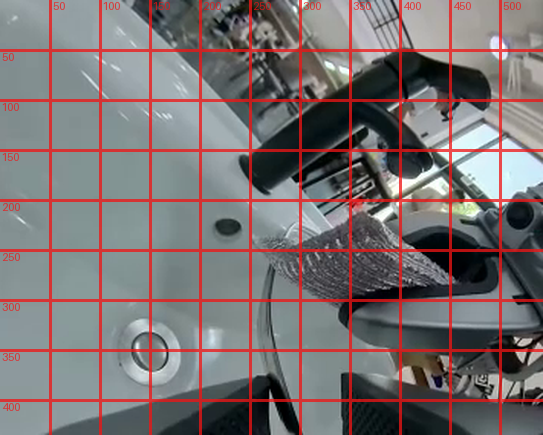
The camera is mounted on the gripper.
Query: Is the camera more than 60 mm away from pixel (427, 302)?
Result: Yep.
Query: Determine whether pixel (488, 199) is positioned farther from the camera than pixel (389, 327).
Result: Yep.
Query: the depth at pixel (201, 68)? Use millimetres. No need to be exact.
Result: 2047
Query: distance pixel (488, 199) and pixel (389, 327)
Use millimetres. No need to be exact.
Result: 4890
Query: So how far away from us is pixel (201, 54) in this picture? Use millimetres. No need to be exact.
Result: 2248
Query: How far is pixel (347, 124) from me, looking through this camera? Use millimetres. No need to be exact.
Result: 175
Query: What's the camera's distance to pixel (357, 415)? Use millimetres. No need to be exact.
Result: 68
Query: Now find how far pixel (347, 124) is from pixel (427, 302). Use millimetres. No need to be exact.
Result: 145
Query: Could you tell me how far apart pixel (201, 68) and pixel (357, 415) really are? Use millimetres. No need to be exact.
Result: 2578
